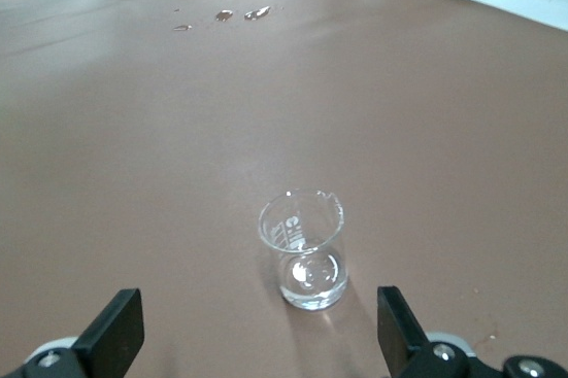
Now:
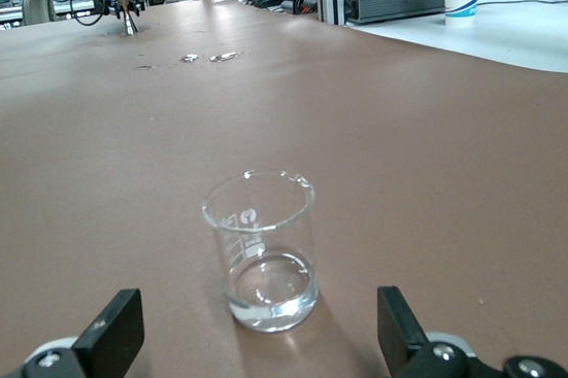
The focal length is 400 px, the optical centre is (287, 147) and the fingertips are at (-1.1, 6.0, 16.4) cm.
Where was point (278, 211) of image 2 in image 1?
[315, 220]
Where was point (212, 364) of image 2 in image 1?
[270, 333]
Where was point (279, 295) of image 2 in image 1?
[317, 284]
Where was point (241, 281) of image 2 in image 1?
[288, 269]
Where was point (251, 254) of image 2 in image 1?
[294, 247]
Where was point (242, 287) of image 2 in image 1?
[289, 274]
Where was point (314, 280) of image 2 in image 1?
[343, 270]
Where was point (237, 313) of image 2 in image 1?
[286, 294]
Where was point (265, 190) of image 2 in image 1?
[305, 204]
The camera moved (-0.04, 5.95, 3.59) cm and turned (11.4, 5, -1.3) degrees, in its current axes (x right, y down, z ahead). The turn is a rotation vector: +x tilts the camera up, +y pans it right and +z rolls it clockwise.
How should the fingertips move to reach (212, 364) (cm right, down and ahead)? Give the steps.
In image 1: (270, 333)
Lens distortion: small
Corrected for the turn = (270, 333) rotated by (-11.4, -5, 1.3) degrees = (225, 443)
Disparity in y = 443 - 364 = 79 px
Pixels from centre = 443 - 147 = 296 px
Depth = (focal length * move down - pixels from centre * move ahead) / disparity = (400 * 5.95 - 296 * 3.59) / 79 = (2380 - 1062.64) / 79 = 1317.36 / 79 = 16.7 cm
Right of the camera ≈ -3.2 cm
Down from the camera ≈ 9.2 cm
Offset = (right, down, depth) - fingertips = (-3.2, 9.2, 16.7) - (-1.1, 6.0, 16.4) = (-2.1, 3.2, 0.3) cm
Between the fingers? no
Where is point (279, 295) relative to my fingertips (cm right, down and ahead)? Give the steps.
In image 1: (317, 284)
Lens distortion: small
Corrected for the turn = (317, 284) rotated by (-11.4, -5, 1.3) degrees = (279, 381)
Disparity in y = 381 - 295 = 86 px
Pixels from centre = 381 - 147 = 234 px
Depth = (focal length * move down - pixels from centre * move ahead) / disparity = (400 * 5.95 - 234 * 3.59) / 86 = (2380 - 840.06) / 86 = 1539.94 / 86 = 17.9 cm
Right of the camera = (x - centre x) * depth / focal length = (279 - 287) * 17.9 / 400 = -0.4 cm
Down from the camera = (y - centre y) * depth / focal length = (295 - 147) * 17.9 / 400 = 6.6 cm
Offset = (right, down, depth) - fingertips = (-0.4, 6.6, 17.9) - (-1.1, 6.0, 16.4) = (0.7, 0.6, 1.5) cm
Between the fingers? maybe
